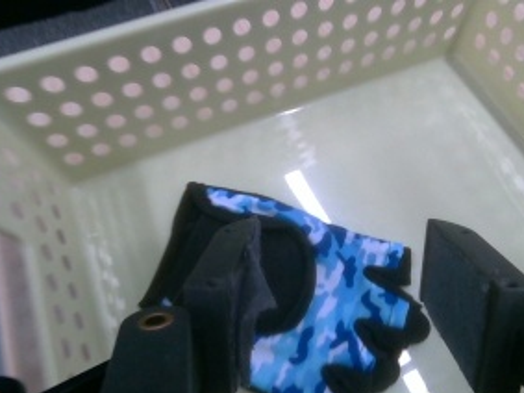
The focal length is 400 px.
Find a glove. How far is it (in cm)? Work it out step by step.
Pixel: (339, 327)
Endpoints: (256, 390), (322, 223)
Span in pixels = sqrt((322 - 256)**2 + (390 - 223)**2) = 180 px
Physical span ~ 8.1 cm
Depth = focal length * physical span / span in pixels = 400 * 8.1 / 180 = 18.0 cm
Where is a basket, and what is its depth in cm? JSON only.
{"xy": [402, 108], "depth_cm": 25.8}
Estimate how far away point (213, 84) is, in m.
0.216
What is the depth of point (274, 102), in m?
0.247
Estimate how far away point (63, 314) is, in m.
0.175
